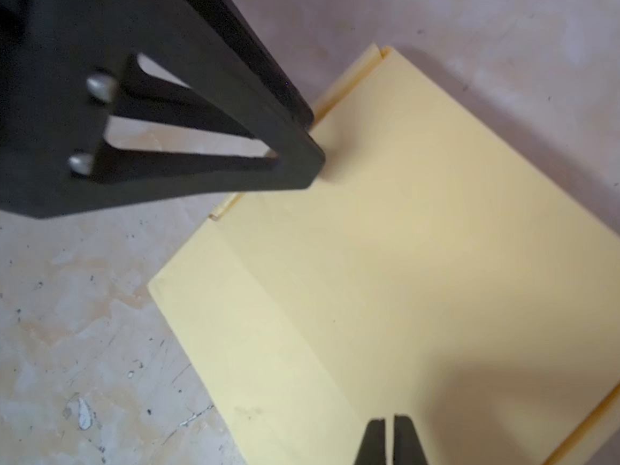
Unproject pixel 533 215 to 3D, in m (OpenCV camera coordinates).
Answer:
(0.075, -0.006, 0.109)

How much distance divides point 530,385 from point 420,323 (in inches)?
1.50

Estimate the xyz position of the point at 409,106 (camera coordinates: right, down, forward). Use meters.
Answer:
(0.041, -0.048, 0.140)

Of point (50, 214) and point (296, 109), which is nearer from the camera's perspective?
point (50, 214)

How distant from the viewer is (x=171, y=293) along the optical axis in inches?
6.77

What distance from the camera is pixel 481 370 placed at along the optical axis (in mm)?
105

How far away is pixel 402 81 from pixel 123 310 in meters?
0.19

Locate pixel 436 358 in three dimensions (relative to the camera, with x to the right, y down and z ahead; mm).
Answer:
(42, 39, 112)

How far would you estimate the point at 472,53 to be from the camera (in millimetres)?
178

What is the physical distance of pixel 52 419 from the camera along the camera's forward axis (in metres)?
0.23

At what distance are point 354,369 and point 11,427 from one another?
0.22 metres

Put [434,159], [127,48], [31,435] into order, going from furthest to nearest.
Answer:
[31,435] → [434,159] → [127,48]

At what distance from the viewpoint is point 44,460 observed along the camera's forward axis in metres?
0.22

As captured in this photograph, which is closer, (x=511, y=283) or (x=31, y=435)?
(x=511, y=283)

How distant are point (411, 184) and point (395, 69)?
0.05 m

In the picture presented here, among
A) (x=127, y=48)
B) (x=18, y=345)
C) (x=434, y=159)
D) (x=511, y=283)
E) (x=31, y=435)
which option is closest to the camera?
(x=127, y=48)

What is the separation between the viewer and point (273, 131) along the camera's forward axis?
116mm

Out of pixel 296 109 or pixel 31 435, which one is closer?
pixel 296 109

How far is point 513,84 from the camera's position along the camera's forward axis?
0.17 metres

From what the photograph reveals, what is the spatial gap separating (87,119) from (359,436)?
0.11 m

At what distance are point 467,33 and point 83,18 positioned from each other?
0.17m

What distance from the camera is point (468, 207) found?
0.12 meters

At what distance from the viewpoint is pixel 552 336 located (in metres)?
0.10
